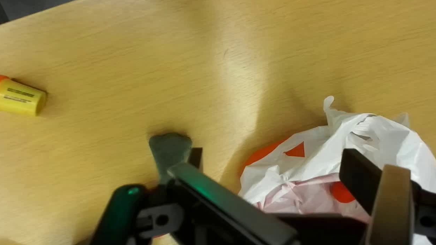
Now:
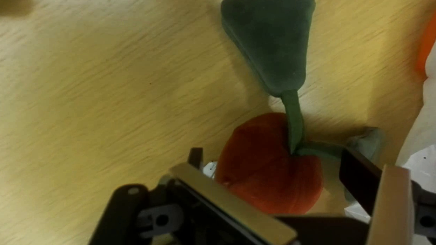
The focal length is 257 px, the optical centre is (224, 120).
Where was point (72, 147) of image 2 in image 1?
[63, 179]
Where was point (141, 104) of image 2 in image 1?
[104, 166]
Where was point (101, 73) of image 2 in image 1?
[87, 149]
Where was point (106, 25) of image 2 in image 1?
[95, 129]
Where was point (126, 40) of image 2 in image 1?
[103, 137]
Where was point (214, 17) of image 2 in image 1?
[148, 136]
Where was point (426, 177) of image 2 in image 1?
hidden
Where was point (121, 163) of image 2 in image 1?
[86, 191]
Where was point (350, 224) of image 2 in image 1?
on the gripper
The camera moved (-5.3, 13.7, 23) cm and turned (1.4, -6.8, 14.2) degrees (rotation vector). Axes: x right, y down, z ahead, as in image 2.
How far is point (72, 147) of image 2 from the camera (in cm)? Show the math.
In image 1: (63, 179)
Lens distortion: small
With the camera's turn undone = (63, 179) rotated by (-1.4, 6.8, -14.2) degrees = (120, 214)
Parallax in y = 214 - 147 = 67 px
Pixels from centre = 214 - 120 = 94 px
Depth = (focal length × move down - pixels from centre × move ahead) / parallax = (257 × 13.7 - 94 × 23) / 67 = (3520.9 - 2162) / 67 = 1358.9 / 67 = 20.3 cm
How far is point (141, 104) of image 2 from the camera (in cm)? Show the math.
In image 1: (104, 166)
Lens distortion: small
With the camera's turn undone = (104, 166) rotated by (-1.4, 6.8, -14.2) degrees = (153, 194)
Parallax in y = 194 - 104 = 90 px
Pixels from centre = 194 - 120 = 74 px
Depth = (focal length × move down - pixels from centre × move ahead) / parallax = (257 × 13.7 - 74 × 23) / 90 = (3520.9 - 1702) / 90 = 1818.9 / 90 = 20.2 cm
